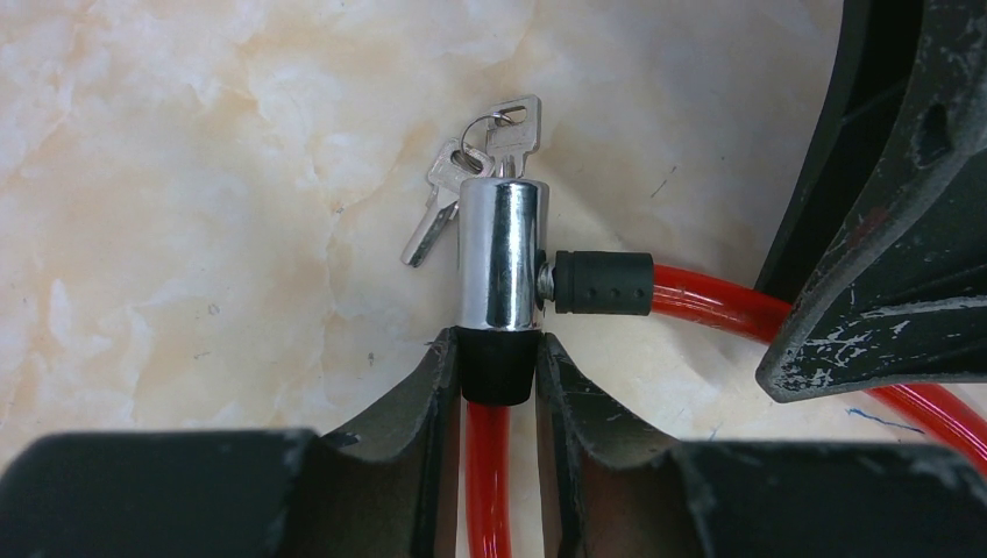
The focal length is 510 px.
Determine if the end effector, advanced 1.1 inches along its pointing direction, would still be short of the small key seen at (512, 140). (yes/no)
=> Yes.
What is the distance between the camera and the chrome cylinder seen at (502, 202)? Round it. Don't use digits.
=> Five inches.
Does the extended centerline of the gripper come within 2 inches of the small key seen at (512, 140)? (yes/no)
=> Yes.
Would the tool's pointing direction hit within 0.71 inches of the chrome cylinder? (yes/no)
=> No.
